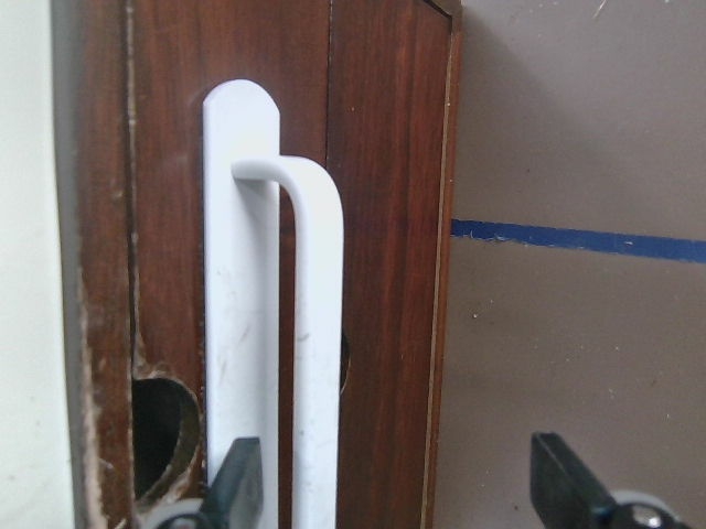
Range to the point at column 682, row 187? 22.5cm
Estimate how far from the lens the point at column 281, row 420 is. 18.0cm
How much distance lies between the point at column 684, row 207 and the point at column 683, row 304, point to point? 4.3cm
